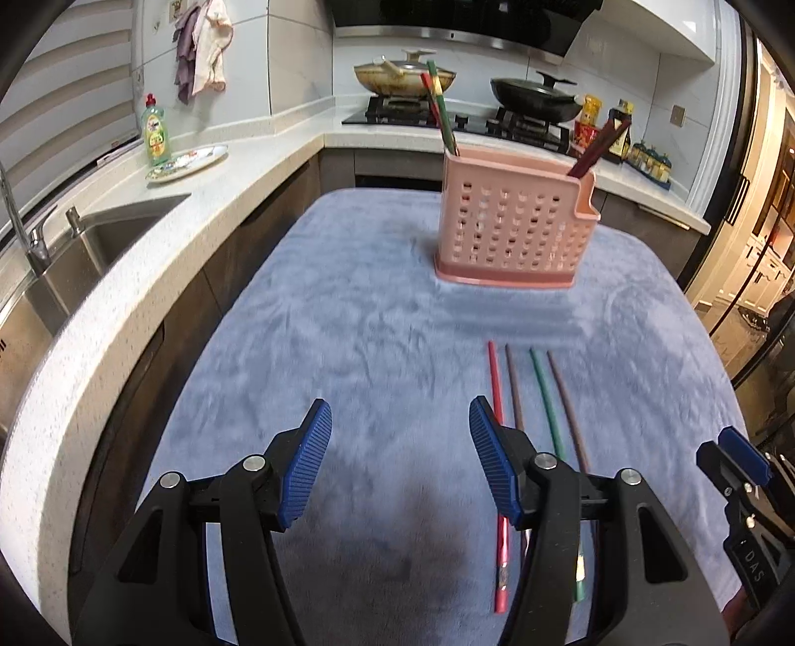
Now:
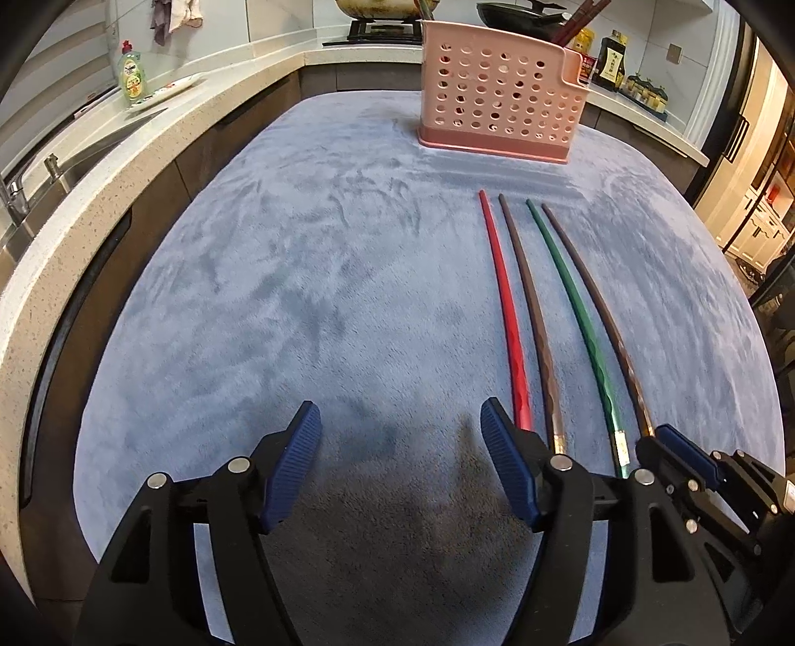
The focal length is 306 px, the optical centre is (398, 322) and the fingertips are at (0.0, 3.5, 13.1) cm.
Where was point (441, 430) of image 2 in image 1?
[443, 561]
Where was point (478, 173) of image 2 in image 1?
[488, 316]
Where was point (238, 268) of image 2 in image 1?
[277, 416]
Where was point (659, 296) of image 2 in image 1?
[638, 428]
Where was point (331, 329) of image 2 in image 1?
[363, 486]
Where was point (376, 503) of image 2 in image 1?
[396, 607]
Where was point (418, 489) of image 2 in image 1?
[425, 598]
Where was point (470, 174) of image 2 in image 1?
[482, 319]
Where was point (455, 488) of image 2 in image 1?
[451, 597]
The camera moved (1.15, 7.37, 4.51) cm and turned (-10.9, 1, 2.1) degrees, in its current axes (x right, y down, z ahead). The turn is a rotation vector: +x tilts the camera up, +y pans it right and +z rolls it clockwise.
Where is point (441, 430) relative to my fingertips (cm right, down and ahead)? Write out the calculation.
Same point in image 1: (443, 561)
Lens distortion: too large to triangulate
Depth ≈ 13.7 cm
Right of the camera ≈ 2.0 cm
Down from the camera ≈ 5.1 cm
From the fingertips = (right, down, depth) - fingertips = (2.0, 5.1, 13.7) - (0.0, 3.5, 13.1) = (2.0, 1.6, 0.6) cm
Between the fingers? maybe
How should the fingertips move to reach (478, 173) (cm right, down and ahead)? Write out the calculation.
Same point in image 1: (488, 316)
Lens distortion: too large to triangulate
Depth ≈ 26.0 cm
Right of the camera ≈ 7.6 cm
Down from the camera ≈ -14.2 cm
From the fingertips = (right, down, depth) - fingertips = (7.6, -14.2, 26.0) - (0.0, 3.5, 13.1) = (7.6, -17.7, 12.9) cm
Between the fingers? no
